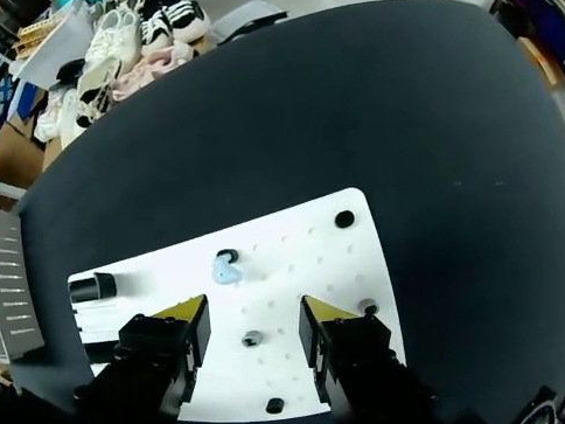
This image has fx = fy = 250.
### How far away from the viewer does pixel (206, 148) sit, in inches? Roughly is fine. Say it as you would aloud.
seven inches

### Compared with pixel (144, 105), is the white perforated board located at (326, 256) farther from the camera? Reply YES or NO.
NO

